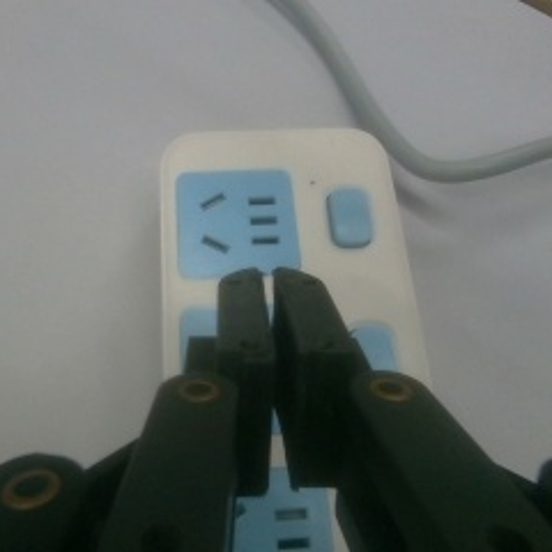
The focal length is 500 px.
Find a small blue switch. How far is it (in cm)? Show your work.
Position in the image: (350, 215)
Opposite edges: (330, 218), (369, 218)
Size in pixels = 369 - 330 = 39 px
Real size ~ 1.2 cm
Depth = focal length * real size / size in pixels = 500 * 1.2 / 39 = 15.4 cm
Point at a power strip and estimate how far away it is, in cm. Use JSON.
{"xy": [279, 198], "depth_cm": 14.9}
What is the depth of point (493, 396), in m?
0.161
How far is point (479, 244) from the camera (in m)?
0.179
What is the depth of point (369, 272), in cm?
14.2
